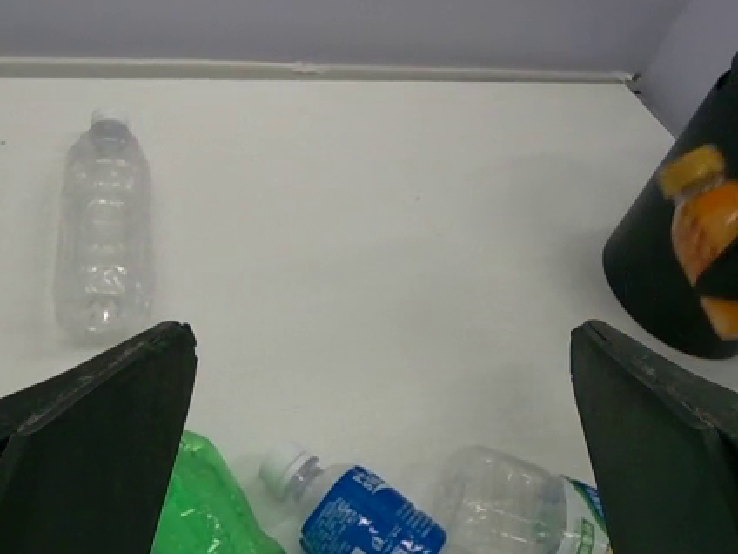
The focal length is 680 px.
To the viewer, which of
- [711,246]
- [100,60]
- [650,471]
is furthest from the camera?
[100,60]

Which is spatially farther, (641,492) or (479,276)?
(479,276)

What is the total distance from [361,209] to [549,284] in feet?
0.630

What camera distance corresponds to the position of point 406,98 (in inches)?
30.79

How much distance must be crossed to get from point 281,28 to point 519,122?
30.2 cm

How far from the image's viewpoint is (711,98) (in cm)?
55.4

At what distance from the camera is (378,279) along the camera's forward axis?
587 mm

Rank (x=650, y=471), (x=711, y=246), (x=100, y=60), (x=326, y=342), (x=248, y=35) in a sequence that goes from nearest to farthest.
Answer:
(x=650, y=471)
(x=711, y=246)
(x=326, y=342)
(x=100, y=60)
(x=248, y=35)

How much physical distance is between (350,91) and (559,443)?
0.445m

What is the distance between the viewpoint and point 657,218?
1.992 ft

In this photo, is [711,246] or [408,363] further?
[408,363]

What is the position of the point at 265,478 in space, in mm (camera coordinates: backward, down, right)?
(-424, 122, -63)

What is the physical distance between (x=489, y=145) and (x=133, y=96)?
1.249 ft

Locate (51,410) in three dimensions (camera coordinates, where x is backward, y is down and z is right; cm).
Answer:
(-9.7, 1.8, -4.4)

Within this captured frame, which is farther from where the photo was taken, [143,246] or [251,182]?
[251,182]

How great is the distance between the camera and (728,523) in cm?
7.6

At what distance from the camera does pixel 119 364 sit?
4.62 inches

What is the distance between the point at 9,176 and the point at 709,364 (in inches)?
24.99

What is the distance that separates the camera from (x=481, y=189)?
70.8 centimetres

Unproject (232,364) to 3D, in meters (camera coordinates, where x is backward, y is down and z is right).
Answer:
(-0.495, 0.062, -0.097)

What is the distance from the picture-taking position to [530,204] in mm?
716

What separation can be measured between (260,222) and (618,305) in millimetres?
349

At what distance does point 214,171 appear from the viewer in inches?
24.35
